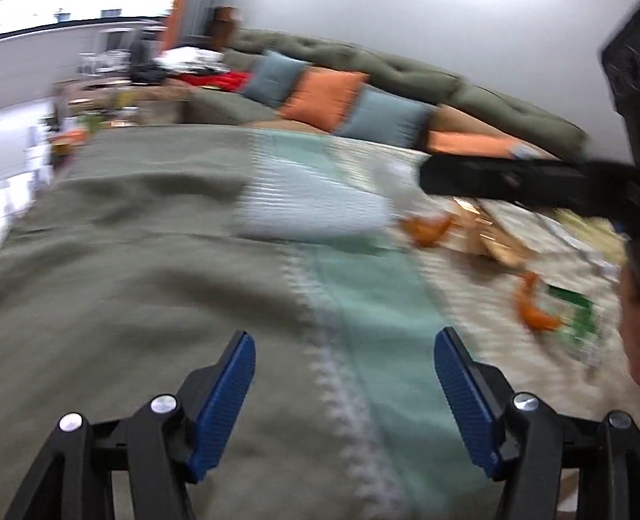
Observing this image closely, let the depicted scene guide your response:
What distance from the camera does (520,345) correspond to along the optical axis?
0.199 m

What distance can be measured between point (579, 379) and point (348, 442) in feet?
0.558

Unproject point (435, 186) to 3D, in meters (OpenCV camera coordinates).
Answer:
(0.047, -0.030, 0.135)

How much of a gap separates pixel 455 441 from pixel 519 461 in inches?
3.99

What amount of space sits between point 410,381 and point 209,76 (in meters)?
2.716

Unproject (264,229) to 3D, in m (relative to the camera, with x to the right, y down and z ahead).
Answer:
(-0.039, -0.021, 0.238)

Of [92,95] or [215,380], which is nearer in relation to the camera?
[215,380]

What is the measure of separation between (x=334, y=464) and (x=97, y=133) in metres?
0.421

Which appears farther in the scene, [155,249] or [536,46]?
[536,46]

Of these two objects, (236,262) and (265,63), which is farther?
(265,63)

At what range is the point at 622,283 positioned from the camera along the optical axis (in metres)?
0.135

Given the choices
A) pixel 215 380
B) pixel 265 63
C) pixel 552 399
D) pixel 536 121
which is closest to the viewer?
pixel 215 380

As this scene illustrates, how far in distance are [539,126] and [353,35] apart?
1417mm

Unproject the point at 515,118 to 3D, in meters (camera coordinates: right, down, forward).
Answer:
(0.864, -0.634, 1.275)

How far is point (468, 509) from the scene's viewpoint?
10.9 cm

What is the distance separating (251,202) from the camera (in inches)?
9.87

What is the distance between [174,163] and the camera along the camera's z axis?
29.0 cm

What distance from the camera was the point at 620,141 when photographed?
3.572 feet

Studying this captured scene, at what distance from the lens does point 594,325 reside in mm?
232

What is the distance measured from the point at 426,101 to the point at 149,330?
5.672 ft

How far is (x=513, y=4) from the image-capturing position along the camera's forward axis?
48.30 inches

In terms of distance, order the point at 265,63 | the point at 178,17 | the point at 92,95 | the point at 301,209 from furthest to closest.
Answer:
the point at 178,17 → the point at 265,63 → the point at 92,95 → the point at 301,209

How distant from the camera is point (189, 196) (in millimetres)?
257
